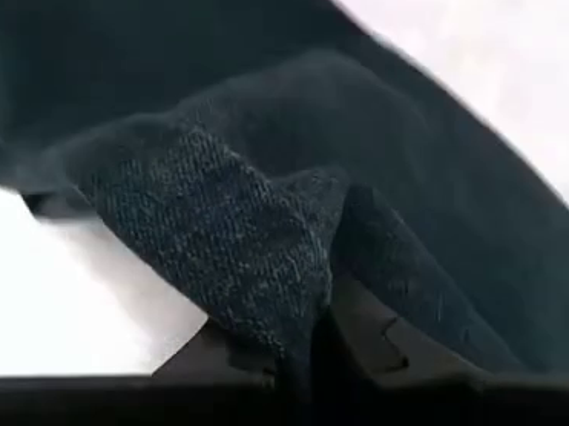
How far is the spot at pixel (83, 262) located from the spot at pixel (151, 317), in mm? 51 millimetres
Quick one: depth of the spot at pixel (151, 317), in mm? 277 millimetres
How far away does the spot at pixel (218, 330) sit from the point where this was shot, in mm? 70 millimetres
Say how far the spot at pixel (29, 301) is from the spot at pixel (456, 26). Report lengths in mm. 309 millimetres
